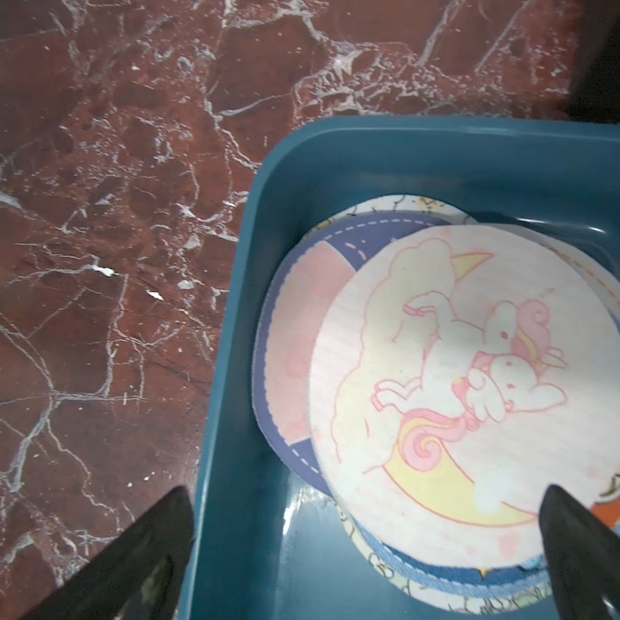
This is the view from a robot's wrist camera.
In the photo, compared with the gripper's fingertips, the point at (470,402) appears higher.
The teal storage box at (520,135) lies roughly 16.6 centimetres from the fingertips.
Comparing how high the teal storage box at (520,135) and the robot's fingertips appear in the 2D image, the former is higher.
